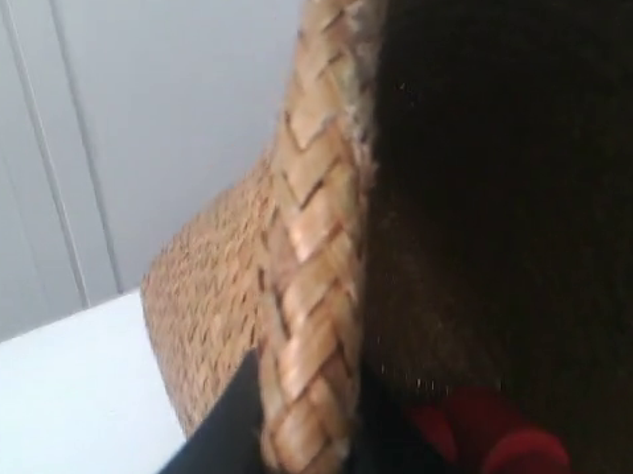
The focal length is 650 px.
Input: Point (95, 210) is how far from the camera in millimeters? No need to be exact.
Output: 680
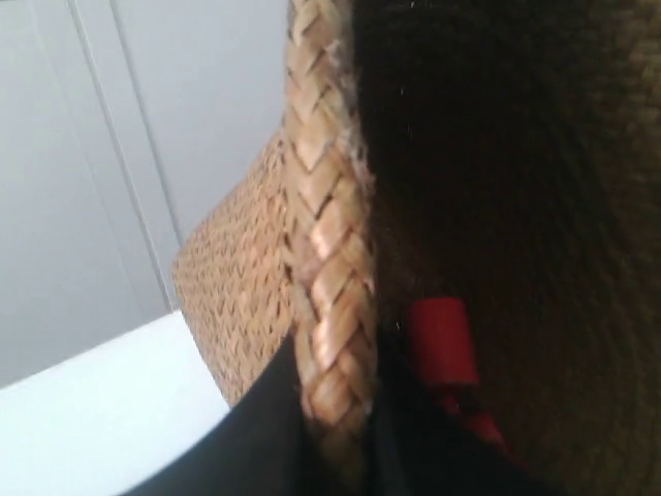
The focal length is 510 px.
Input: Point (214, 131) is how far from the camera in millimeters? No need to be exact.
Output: 707
